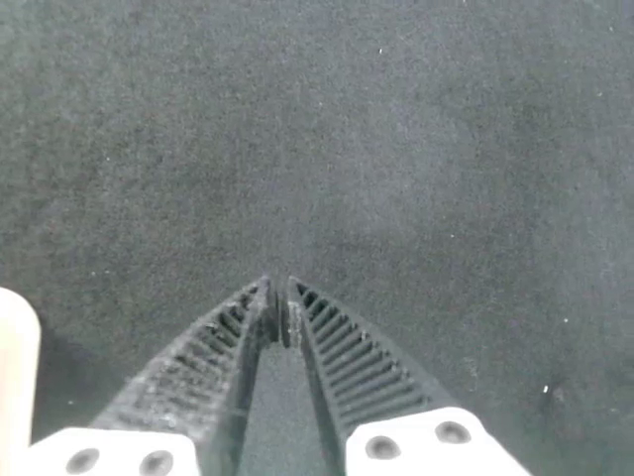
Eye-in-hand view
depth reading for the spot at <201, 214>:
7 inches.
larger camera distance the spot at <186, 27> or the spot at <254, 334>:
The spot at <186, 27>.
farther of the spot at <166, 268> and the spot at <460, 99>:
The spot at <460, 99>.
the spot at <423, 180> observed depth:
8 inches.
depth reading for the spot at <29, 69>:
7 inches.
